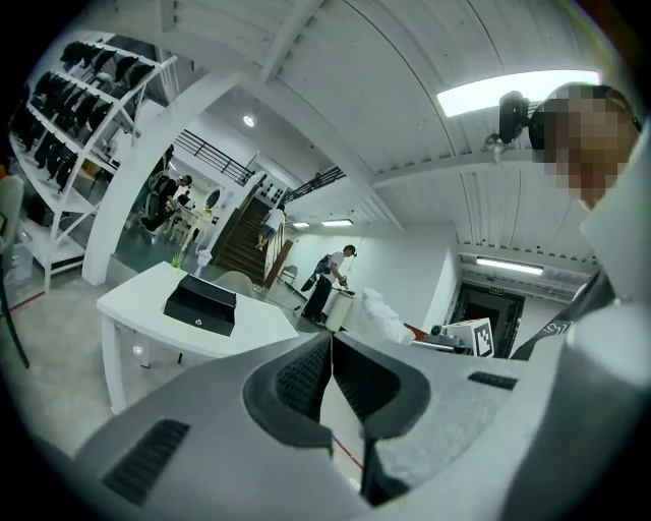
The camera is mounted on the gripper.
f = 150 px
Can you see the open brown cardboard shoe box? No
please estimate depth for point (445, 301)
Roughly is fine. 8 feet
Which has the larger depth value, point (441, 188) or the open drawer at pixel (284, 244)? I can't find the open drawer in this picture.
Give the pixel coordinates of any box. (202, 305)
